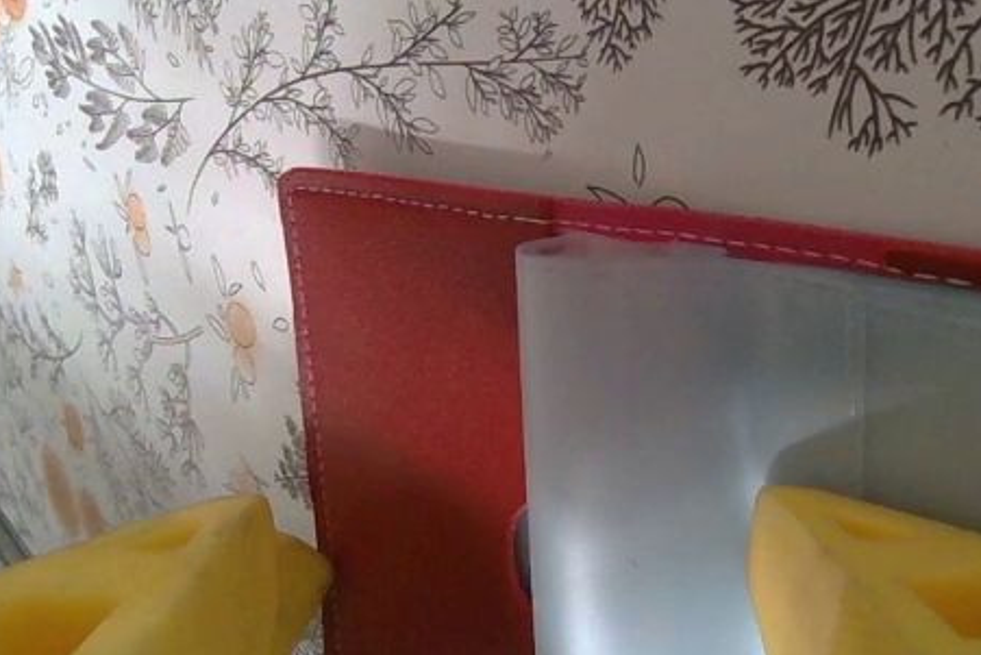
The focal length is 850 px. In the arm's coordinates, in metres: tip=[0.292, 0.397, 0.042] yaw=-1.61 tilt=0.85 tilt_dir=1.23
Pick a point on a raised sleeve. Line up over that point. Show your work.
Raised sleeve: pixel (675, 490)
Where the gripper would land: (623, 471)
Error right in the picture ≈ 0.006 m
Error up in the picture ≈ -0.001 m
Picture right, in the arm's axes = (cos(yaw), sin(yaw)) = (cos(-1.61), sin(-1.61)) = (-0.039, -0.999)
Picture up, in the arm's axes = (-sin(yaw), cos(yaw)) = (0.999, -0.039)
Move = error right · picture right + error up · picture up = 0.006 · (-0.039, -0.999) + (-0.001) · (0.999, -0.039) = (-0.001, -0.006) m
Target = tip + move = (0.292, 0.397) + (-0.001, -0.006) = (0.291, 0.391) m
Length of the move = √((-0.001)² + (-0.006)²) = 0.006 m
Lined up to begin with (within 0.02 m)? 0.006 < 0.02, so yes
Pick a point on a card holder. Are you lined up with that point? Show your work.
Card holder: pixel (403, 425)
Where the gripper would land: (623, 471)
Error right in the picture ≈ -0.046 m
Error up in the picture ≈ -0.010 m (measured parallel to the ground, though from here the point appears above the landing spot)
Picture right, in the arm's axes = (cos(yaw), sin(yaw)) = (cos(-1.61), sin(-1.61)) = (-0.039, -0.999)
Picture up, in the arm's axes = (-sin(yaw), cos(yaw)) = (0.999, -0.039)
Move = error right · picture right + error up · picture up = -0.046 · (-0.039, -0.999) + (-0.010) · (0.999, -0.039) = (-0.008, 0.046) m
Target = tip + move = (0.292, 0.397) + (-0.008, 0.046) = (0.284, 0.443) m
Length of the move = √((-0.008)² + 0.046²) = 0.047 m
Lined up (within 0.02 m)? 0.047 ≥ 0.02, so no
